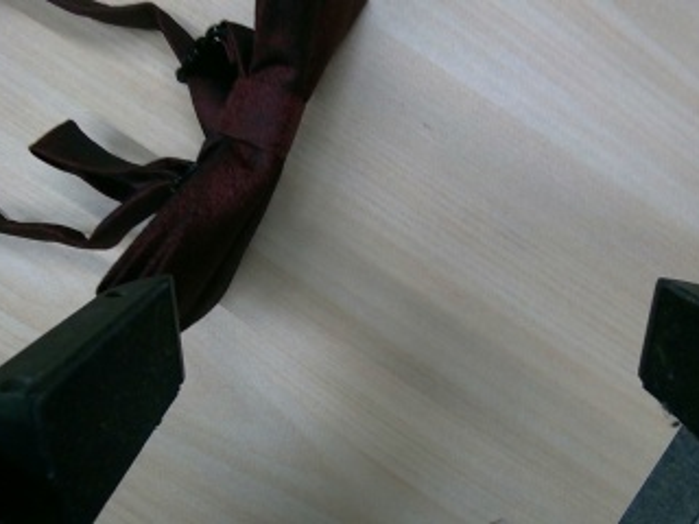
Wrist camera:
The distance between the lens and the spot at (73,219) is 0.158 m.
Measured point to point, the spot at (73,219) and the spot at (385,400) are 0.119 m apart.
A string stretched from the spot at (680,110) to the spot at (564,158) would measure 0.042 m.
